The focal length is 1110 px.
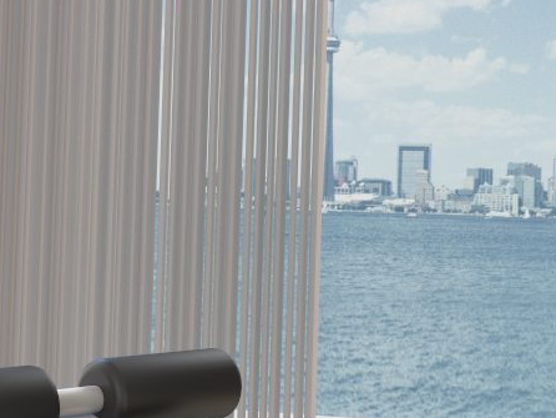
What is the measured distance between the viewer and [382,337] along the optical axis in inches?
1262

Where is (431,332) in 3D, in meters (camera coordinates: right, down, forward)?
(4.43, 3.54, 31.72)

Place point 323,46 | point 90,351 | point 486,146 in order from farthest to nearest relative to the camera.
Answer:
point 486,146
point 323,46
point 90,351

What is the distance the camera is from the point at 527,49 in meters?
31.2

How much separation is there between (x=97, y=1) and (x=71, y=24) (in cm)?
11

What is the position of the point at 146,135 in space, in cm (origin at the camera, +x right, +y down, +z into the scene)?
(-31, -17, 259)

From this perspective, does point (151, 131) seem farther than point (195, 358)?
Yes

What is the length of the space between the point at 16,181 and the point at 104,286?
32 centimetres

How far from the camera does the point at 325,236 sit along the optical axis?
32.5m

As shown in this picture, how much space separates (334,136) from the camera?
106ft

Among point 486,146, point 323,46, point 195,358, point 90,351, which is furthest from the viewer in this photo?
point 486,146

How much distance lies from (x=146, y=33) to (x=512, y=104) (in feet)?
97.1

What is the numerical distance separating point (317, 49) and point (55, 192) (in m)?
0.72

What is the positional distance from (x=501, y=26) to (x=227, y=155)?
29824 mm

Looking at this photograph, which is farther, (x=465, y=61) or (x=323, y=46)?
(x=465, y=61)

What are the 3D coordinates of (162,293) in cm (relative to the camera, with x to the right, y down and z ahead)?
(-27, 20, 262)

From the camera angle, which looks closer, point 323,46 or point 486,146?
point 323,46

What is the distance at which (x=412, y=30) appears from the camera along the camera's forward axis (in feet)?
105

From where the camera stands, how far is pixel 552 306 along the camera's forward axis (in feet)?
101

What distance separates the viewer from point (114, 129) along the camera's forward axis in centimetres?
256

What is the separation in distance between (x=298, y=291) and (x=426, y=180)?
2943 centimetres

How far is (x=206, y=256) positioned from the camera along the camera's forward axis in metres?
2.63

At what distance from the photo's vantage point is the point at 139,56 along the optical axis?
2.58 metres
